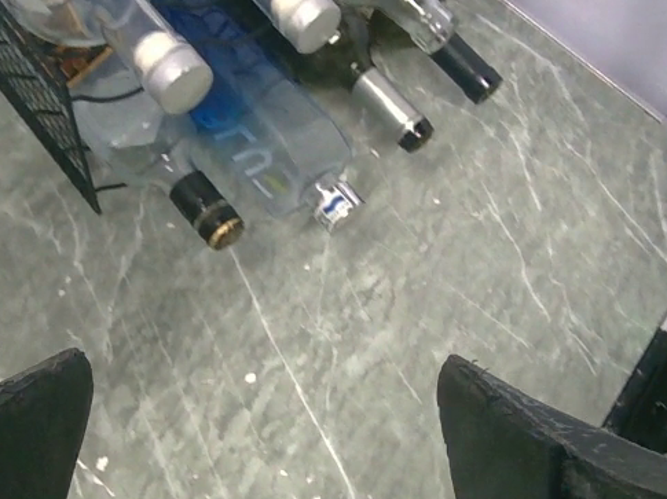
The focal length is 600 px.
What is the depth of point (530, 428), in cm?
9.6
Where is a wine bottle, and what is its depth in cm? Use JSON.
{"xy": [136, 138], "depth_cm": 39.3}
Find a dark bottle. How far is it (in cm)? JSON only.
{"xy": [339, 65], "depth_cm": 47.2}
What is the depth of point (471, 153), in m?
0.533
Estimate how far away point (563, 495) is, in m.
0.085
